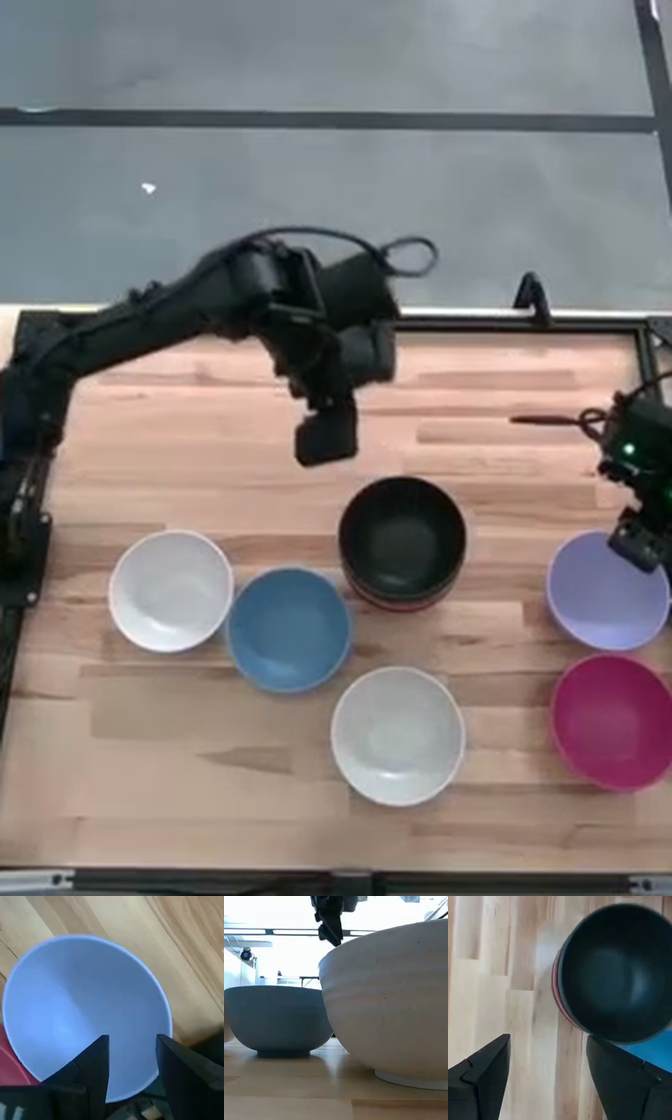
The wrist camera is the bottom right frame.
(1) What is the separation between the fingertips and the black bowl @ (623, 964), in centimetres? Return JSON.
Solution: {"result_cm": 22}
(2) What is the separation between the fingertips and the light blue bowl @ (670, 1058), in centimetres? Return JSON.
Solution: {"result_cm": 32}
